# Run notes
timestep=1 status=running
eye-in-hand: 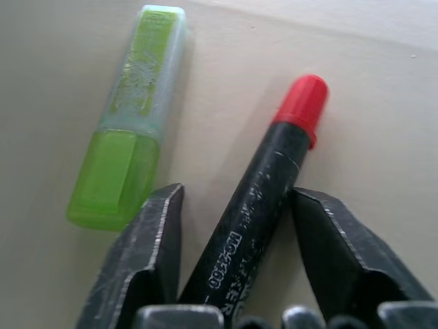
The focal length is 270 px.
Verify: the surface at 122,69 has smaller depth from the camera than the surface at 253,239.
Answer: No.
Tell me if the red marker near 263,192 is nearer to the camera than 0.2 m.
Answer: Yes.
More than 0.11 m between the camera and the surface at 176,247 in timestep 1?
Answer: No.
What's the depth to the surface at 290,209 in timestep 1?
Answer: 0.103 m.
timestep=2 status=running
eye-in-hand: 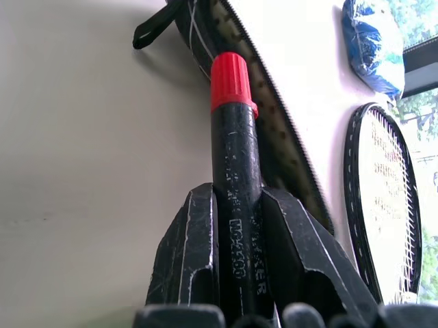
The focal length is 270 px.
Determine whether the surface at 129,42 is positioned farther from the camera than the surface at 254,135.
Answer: Yes.
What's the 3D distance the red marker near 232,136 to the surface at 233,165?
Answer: 0.012 m.
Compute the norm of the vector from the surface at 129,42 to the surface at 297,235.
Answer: 0.192 m.
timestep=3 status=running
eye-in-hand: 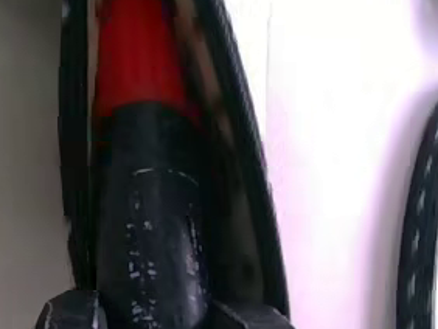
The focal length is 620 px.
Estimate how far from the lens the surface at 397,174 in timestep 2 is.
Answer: 0.425 m.
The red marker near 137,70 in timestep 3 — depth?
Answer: 0.107 m.
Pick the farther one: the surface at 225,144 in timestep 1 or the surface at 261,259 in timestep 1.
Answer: The surface at 225,144 in timestep 1.
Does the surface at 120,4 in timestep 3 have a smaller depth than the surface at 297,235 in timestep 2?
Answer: No.
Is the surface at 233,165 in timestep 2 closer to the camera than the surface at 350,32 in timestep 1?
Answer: Yes.
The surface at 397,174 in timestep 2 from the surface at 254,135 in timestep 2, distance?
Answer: 0.424 m.
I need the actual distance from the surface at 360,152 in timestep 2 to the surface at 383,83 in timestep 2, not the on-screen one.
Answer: 0.172 m.
